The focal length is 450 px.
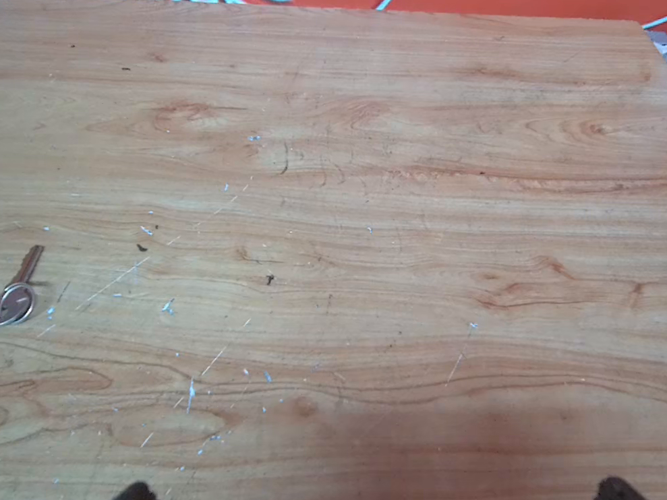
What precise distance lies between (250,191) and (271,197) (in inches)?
0.54

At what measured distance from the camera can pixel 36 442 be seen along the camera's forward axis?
186 mm

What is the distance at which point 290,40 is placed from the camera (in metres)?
0.37

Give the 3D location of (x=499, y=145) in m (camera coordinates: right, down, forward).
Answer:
(0.108, -0.063, 0.284)

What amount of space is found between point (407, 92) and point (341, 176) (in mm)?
95

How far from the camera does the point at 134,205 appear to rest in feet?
0.85

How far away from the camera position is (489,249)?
0.764 ft

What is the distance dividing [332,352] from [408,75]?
0.22 m

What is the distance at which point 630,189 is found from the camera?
0.26 metres

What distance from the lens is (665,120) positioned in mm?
294

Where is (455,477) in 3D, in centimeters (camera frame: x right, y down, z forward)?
(4.7, 8.0, 16.9)

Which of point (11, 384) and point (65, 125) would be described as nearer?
point (11, 384)

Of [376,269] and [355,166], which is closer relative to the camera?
[376,269]

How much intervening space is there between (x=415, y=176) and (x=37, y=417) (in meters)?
0.21

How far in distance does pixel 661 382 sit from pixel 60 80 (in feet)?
1.31

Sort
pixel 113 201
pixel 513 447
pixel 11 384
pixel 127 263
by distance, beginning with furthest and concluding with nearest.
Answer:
pixel 113 201 > pixel 127 263 > pixel 11 384 > pixel 513 447

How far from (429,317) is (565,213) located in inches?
4.16

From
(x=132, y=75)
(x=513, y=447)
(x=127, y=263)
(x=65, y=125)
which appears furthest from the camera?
(x=132, y=75)

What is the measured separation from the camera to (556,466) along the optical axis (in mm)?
169

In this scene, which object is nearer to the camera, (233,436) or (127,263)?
(233,436)

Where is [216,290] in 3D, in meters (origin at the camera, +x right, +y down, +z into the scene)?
(-0.054, 0.018, 0.225)

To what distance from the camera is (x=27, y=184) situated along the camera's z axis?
27.3 centimetres

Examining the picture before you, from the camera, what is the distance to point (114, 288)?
0.23 m
